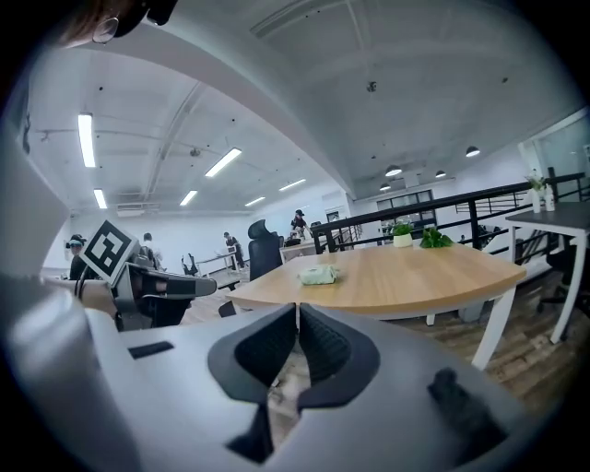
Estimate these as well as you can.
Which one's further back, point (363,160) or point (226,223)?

point (226,223)

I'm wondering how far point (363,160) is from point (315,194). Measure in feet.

7.8 ft

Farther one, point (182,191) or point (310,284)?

point (182,191)

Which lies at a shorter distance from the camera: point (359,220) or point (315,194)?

point (359,220)

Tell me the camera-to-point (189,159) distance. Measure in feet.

9.9 ft

